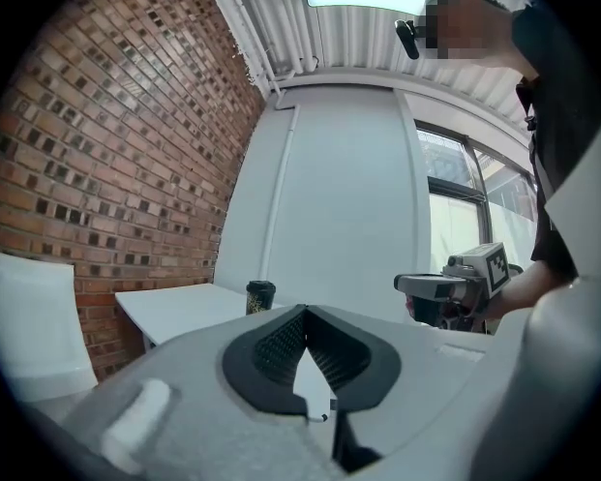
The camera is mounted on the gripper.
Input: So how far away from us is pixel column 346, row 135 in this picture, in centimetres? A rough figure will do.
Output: 90 centimetres
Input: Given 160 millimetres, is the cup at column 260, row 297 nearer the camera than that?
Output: no
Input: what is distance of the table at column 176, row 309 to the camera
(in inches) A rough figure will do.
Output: 17 inches
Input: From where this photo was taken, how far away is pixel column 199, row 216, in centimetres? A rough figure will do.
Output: 78 centimetres
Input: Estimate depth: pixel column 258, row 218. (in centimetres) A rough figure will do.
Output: 95 centimetres
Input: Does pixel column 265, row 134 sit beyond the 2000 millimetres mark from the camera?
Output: no
